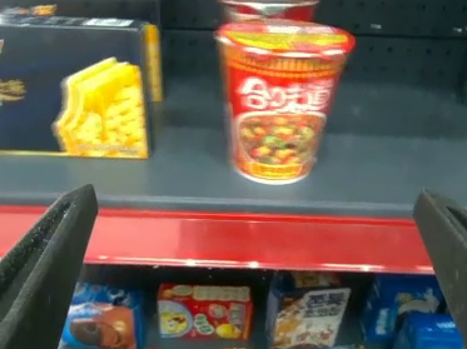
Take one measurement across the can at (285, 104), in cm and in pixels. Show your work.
Actual size ≈ 12.1 cm
Edge pixels: (285, 20), (285, 183)
Size in pixels = 183 − 20 = 163 px
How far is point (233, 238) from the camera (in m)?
0.299
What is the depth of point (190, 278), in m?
0.678
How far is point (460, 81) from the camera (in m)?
0.529
